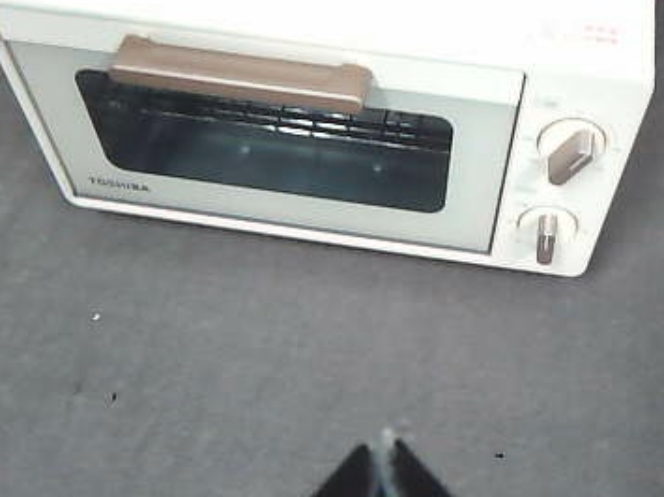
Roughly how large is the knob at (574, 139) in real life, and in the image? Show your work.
True size ≈ 3.2 cm
Edges: (546, 162), (593, 125)
Size in the image = √((593 − 546)² + (162 − 125)²) = 60 px
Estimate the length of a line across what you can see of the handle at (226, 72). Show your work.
True size ≈ 13.1 cm
Edges: (114, 58), (366, 91)
Size in the image = √((366 − 114)² + (91 − 58)²) = 254 px
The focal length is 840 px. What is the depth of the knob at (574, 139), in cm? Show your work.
Depth = focal length × true size / size in the image = 840 × 3.2 / 60 = 44.8 cm
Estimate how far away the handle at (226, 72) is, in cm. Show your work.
Depth = focal length × true size / size in the image = 840 × 13.1 / 254 = 43.3 cm
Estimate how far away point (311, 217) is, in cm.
56.8
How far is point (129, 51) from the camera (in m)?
0.439
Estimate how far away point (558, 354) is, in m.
0.570
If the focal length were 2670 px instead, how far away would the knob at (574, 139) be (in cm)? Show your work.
Depth = focal length × true size / size in the image = 2670 × 3.2 / 60 = 142.4 cm
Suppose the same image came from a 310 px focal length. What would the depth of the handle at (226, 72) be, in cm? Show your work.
Depth = focal length × true size / size in the image = 310 × 13.1 / 254 = 16.0 cm
